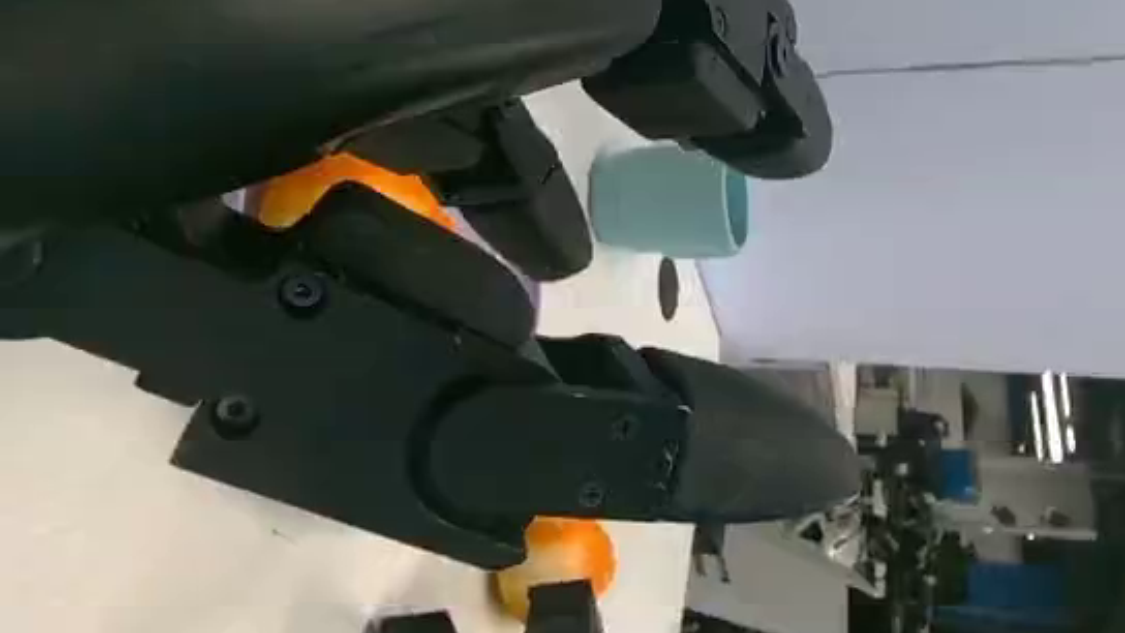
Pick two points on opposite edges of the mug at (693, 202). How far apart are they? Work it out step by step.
Actual size ≈ 11.4 cm
Edge pixels: (590, 194), (749, 207)
Apparent size = sqrt((749 - 590)^2 + (207 - 194)^2) = 160 px
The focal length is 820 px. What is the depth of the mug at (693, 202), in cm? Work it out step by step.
Depth = focal length * actual size / apparent size = 820 * 11.4 / 160 = 58.4 cm
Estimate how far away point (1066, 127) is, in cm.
58.1
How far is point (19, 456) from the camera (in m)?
0.20
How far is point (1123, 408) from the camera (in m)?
4.13
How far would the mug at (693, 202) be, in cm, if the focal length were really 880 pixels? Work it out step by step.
Depth = focal length * actual size / apparent size = 880 * 11.4 / 160 = 62.7 cm
